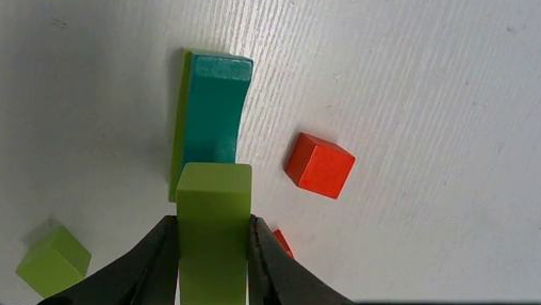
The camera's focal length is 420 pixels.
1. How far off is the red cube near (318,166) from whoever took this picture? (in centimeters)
21.8 cm
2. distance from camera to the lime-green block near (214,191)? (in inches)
5.4 in
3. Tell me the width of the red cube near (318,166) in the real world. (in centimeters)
3.2 cm
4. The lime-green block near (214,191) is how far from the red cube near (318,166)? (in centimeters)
9.7 cm
